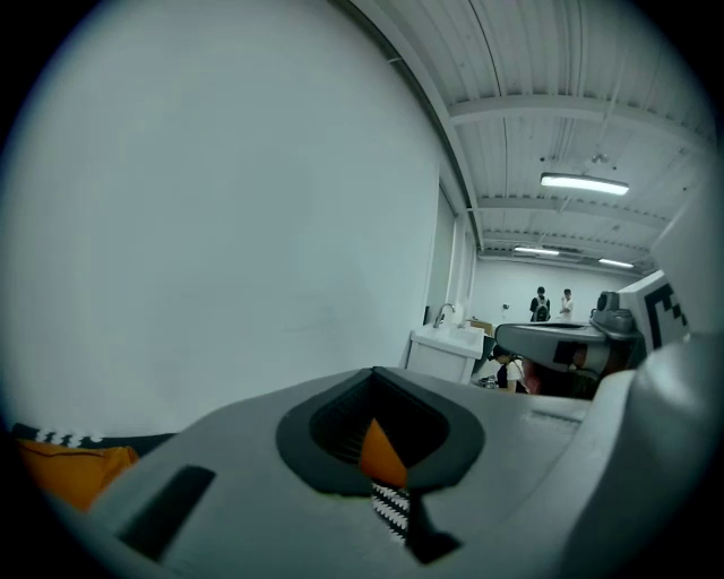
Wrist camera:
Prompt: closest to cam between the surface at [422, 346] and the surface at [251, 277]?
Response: The surface at [251, 277]

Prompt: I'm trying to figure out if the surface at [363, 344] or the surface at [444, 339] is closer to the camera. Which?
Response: The surface at [363, 344]

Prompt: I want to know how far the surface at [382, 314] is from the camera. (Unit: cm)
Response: About 88.1 cm

